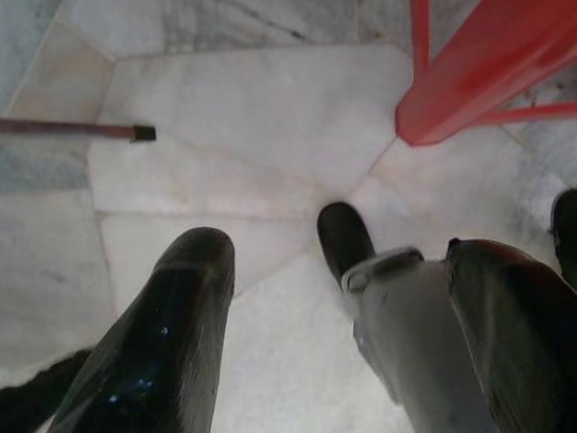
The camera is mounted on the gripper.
For this image, determine the depth of pixel x=486, y=368. Use cm.
Close to 8.6 cm.
Estimate how far from the lens pixel x=455, y=275 is. Use cm.
It's roughly 9.9 cm from the lens.
From where this photo was taken, how far away is the marble floor at x=235, y=133 in cm? It may not be in the frame, in which case answer "missing".
It's 64.4 cm away.
